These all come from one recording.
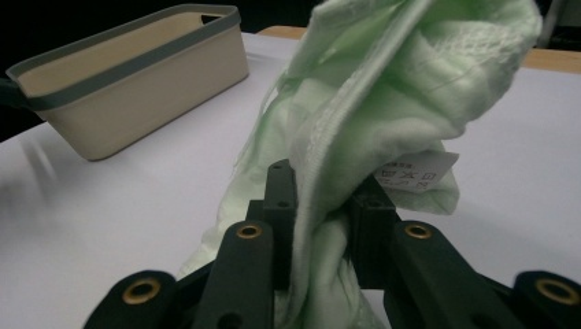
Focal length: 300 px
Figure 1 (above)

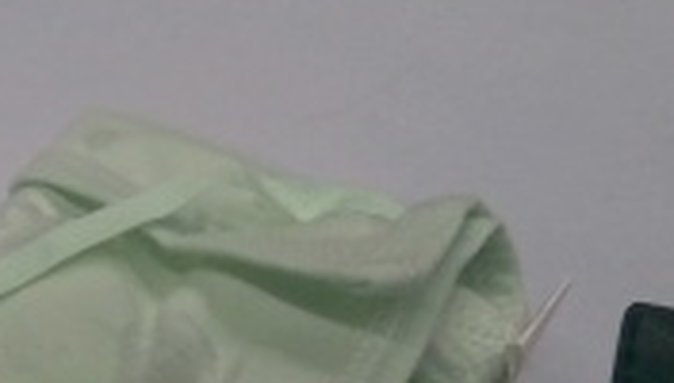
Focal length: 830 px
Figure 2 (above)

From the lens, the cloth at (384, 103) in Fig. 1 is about 80 mm away.
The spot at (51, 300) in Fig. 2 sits 136 mm from the camera.
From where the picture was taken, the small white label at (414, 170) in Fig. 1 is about 99 mm away.
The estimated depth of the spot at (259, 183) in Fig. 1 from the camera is 118 mm.
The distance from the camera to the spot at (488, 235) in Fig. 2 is 140 mm.
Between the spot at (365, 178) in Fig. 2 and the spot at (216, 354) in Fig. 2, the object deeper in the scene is the spot at (365, 178) in Fig. 2.
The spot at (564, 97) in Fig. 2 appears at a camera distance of 250 mm.
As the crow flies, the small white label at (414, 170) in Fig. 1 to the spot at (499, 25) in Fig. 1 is 46 mm.
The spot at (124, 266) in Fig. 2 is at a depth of 141 mm.
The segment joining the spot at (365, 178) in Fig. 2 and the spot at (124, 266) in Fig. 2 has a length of 85 mm.
